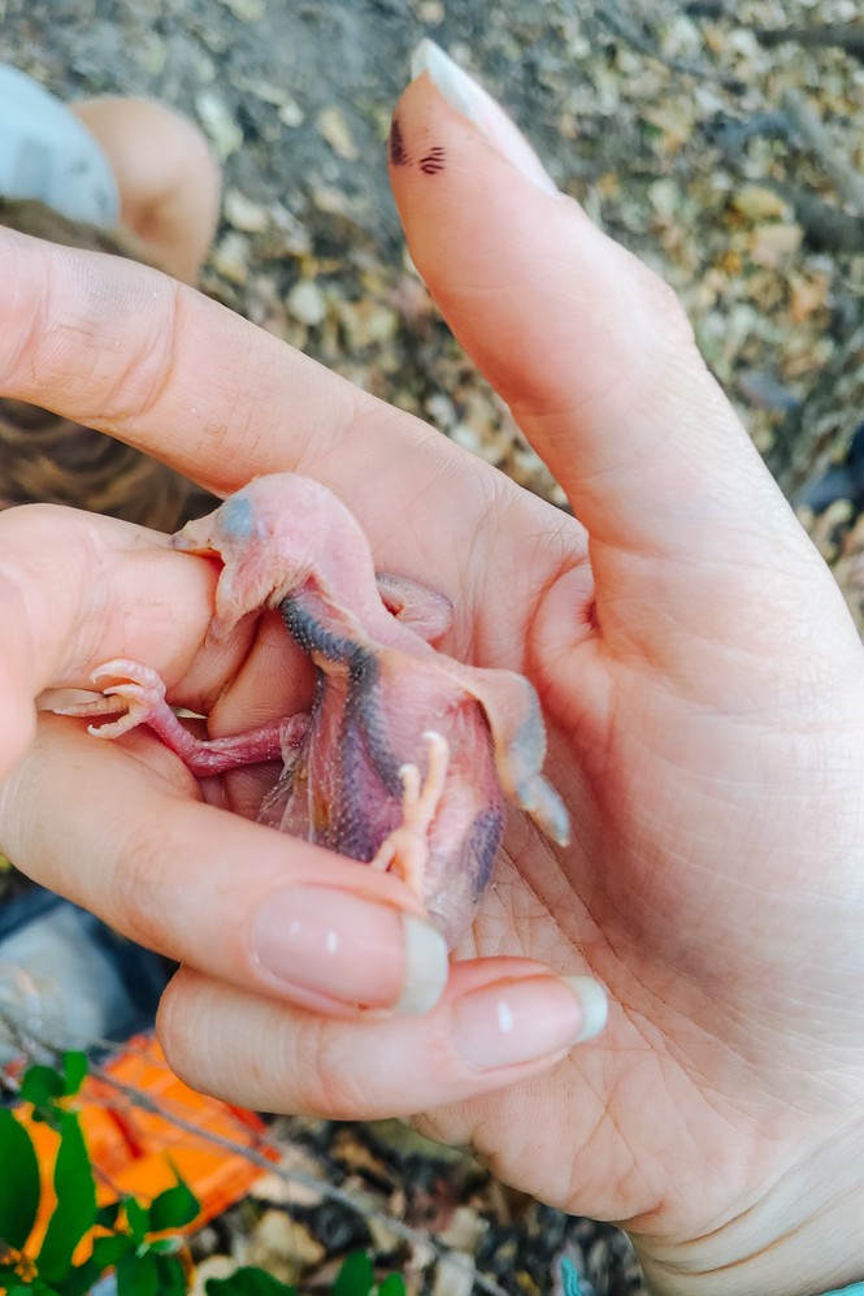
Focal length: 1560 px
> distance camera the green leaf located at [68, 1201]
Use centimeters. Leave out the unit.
27.4
